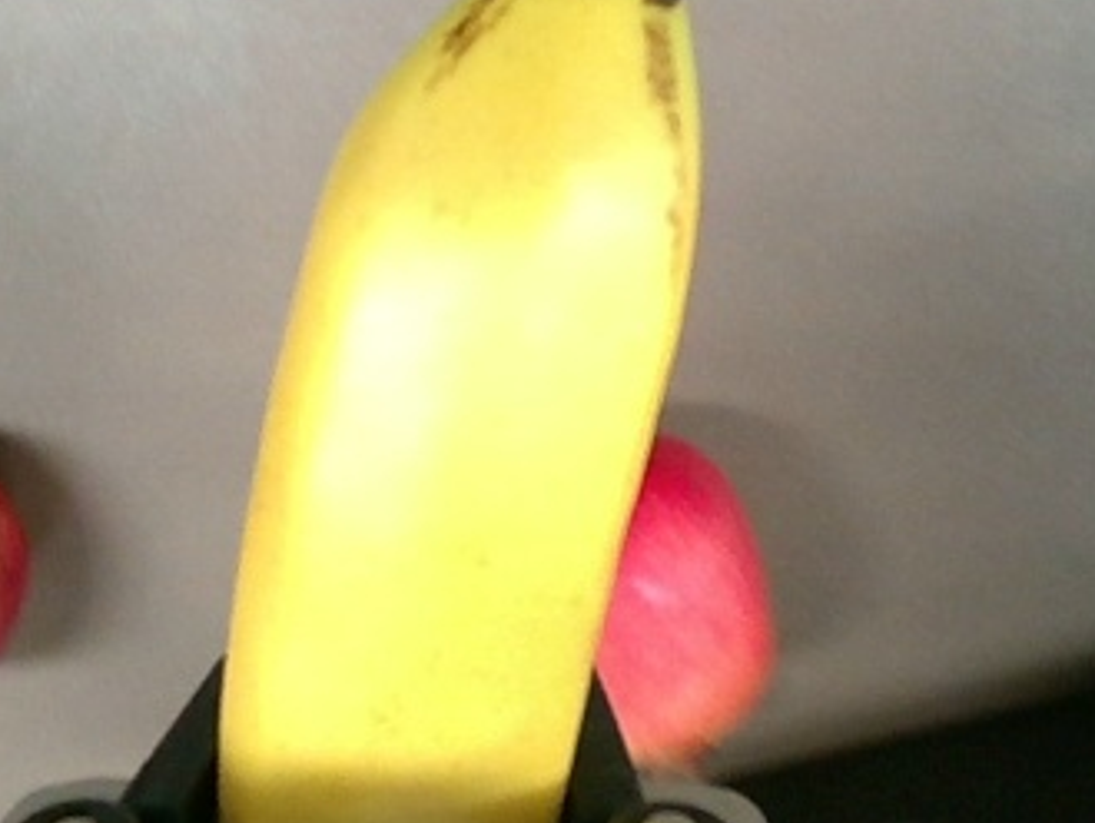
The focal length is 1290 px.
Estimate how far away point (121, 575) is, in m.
0.363
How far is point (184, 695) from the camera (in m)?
0.370
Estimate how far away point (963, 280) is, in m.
0.327
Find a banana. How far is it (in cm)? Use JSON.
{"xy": [496, 267], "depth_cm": 10.7}
